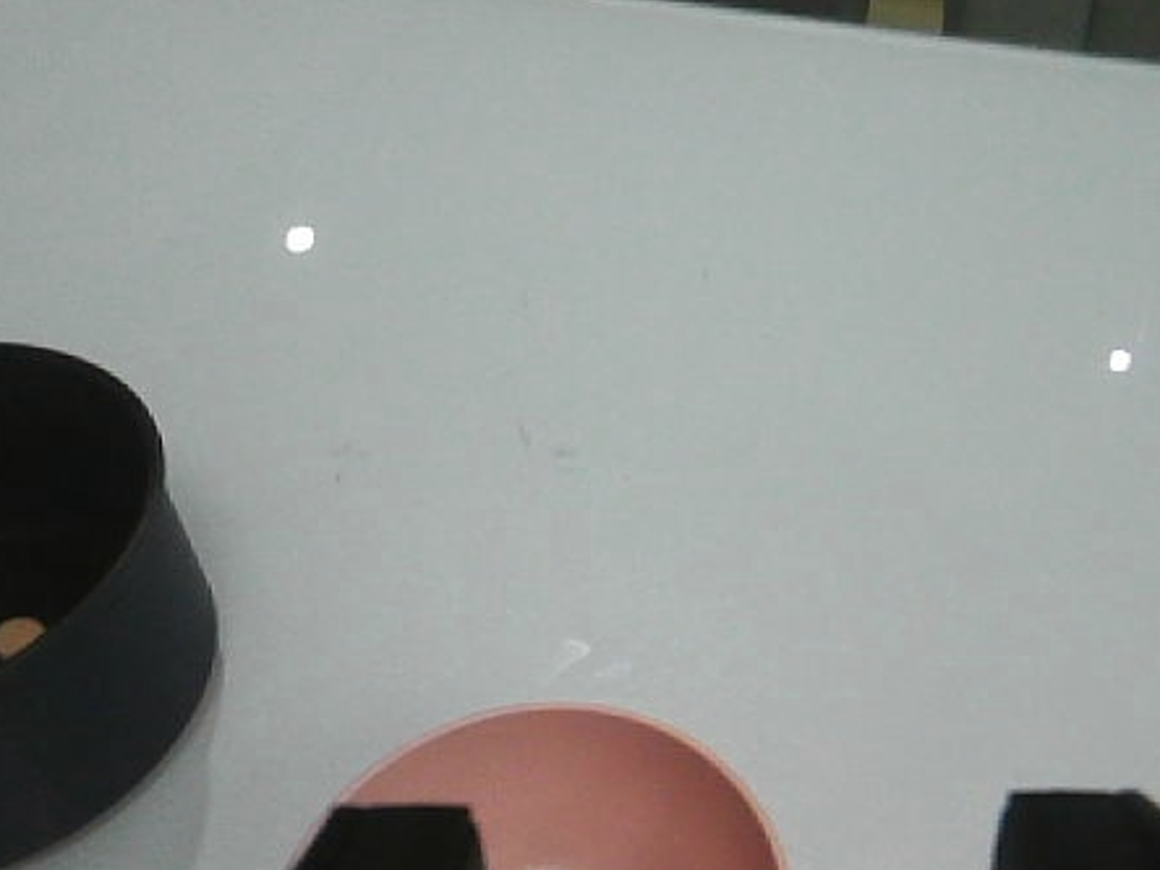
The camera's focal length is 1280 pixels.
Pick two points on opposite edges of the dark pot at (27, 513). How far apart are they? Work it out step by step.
Real span ≈ 16.4 cm
Edge pixels: (48, 351), (48, 845)
Apparent span = 845 - 351 = 494 px
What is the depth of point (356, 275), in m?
0.627
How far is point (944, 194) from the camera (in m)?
0.660
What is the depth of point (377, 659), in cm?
46.3
